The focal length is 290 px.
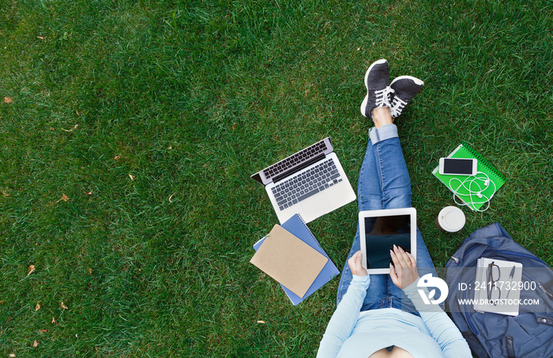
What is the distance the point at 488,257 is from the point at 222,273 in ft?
9.31

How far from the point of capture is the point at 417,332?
7.27ft

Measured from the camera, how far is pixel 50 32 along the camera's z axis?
12.5ft

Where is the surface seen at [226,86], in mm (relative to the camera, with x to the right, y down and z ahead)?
(-626, -1153, 3557)

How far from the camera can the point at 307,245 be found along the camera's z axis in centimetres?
321

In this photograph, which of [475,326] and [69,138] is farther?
[69,138]

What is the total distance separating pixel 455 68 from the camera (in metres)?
3.32

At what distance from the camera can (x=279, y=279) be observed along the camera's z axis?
126 inches

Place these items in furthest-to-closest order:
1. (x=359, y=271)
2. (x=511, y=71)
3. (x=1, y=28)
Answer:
(x=1, y=28) > (x=511, y=71) > (x=359, y=271)

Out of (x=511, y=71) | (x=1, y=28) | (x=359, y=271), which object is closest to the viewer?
(x=359, y=271)

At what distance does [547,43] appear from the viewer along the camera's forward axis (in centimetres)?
324

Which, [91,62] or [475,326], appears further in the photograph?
[91,62]

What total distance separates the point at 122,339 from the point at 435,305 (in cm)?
342

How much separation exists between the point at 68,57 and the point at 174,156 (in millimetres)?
2011

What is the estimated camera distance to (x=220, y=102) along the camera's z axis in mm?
3572

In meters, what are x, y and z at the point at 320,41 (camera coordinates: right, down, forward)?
(0.53, -1.68, 3.48)

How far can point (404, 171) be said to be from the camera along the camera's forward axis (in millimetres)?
3021

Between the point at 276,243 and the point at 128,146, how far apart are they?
222 centimetres

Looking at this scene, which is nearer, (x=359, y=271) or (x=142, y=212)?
(x=359, y=271)

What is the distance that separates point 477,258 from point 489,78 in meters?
2.04

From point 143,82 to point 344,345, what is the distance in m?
3.63

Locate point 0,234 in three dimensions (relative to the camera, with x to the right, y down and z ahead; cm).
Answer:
(-352, 71, 364)

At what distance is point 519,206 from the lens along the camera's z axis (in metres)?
3.17
